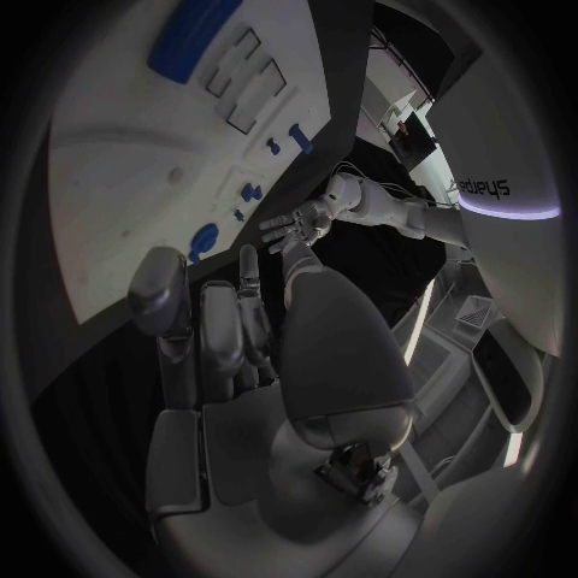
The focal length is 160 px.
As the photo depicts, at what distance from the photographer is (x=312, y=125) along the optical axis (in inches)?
9.87

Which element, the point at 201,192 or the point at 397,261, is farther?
the point at 397,261

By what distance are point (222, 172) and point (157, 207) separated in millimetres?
100

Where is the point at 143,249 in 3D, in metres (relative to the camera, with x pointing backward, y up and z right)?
(-0.165, 0.041, -0.189)

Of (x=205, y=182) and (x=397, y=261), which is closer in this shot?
(x=205, y=182)

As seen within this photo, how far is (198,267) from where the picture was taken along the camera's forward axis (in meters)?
0.372

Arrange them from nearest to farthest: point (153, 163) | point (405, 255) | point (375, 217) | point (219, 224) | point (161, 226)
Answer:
point (153, 163)
point (161, 226)
point (219, 224)
point (375, 217)
point (405, 255)

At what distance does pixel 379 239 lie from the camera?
107.0 cm

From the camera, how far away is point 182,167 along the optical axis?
0.129 metres

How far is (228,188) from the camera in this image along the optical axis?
23.5 cm

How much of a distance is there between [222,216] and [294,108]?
0.198m

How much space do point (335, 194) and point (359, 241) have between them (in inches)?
31.36

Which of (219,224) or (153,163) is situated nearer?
(153,163)

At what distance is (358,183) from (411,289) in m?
1.136

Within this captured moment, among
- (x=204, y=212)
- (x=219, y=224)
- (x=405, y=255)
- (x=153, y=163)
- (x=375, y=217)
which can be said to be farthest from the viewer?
(x=405, y=255)

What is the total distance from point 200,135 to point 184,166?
0.101ft

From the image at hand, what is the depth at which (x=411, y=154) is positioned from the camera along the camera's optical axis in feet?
3.629

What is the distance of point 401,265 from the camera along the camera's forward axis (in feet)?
3.576

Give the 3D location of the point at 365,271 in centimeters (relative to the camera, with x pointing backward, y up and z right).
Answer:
(-106.9, 9.5, 56.7)

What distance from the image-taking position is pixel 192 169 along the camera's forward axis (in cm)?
14.3

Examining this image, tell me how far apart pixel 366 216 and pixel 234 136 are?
39.9cm

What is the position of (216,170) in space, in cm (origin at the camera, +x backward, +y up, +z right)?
(-18.4, 12.6, -9.3)

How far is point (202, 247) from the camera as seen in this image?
0.279m
